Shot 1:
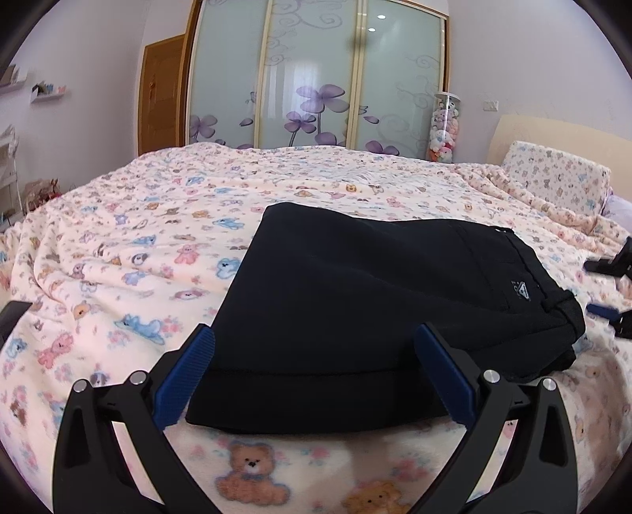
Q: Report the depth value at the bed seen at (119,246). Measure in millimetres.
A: 262
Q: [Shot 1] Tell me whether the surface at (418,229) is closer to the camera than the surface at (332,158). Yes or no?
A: Yes
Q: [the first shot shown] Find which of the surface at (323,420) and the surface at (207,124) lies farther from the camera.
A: surface at (207,124)
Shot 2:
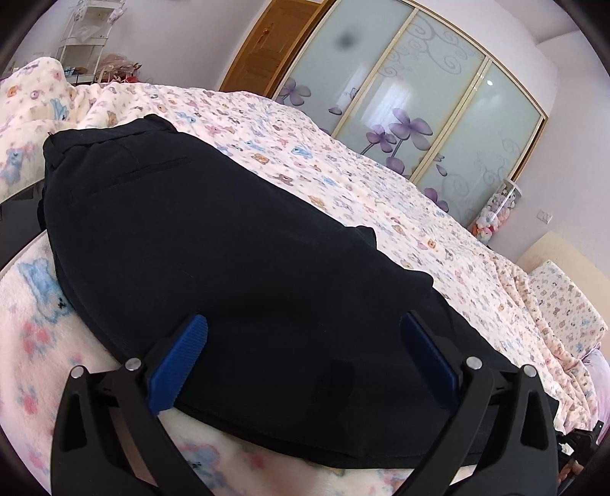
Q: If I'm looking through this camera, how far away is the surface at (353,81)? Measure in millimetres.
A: 1711
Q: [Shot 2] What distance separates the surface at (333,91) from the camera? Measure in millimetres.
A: 1809
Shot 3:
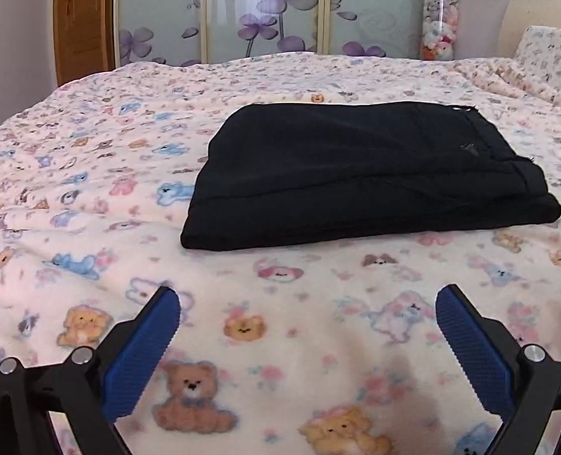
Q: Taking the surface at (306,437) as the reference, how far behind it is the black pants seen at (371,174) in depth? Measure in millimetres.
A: 118
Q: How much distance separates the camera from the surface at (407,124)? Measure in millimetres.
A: 303
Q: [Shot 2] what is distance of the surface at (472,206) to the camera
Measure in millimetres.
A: 1867
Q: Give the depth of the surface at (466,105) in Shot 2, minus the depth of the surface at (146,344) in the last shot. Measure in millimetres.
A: 1390
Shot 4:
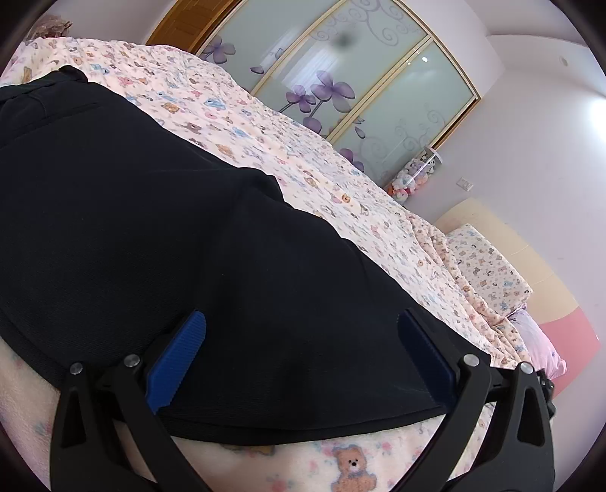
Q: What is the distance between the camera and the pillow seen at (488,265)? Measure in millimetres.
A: 948
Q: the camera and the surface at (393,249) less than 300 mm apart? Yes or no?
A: No
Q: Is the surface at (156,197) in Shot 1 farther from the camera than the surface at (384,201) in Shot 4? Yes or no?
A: No
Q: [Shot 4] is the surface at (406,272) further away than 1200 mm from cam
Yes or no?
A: No
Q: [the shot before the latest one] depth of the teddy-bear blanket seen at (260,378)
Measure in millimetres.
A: 123
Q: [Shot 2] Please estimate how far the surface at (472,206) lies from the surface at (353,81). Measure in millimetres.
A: 1658
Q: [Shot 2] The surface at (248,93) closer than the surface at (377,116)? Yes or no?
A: Yes
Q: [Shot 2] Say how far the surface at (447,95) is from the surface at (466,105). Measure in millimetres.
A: 201
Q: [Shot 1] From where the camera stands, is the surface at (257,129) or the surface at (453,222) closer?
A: surface at (453,222)
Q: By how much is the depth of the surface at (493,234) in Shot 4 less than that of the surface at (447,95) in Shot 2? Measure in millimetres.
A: 372
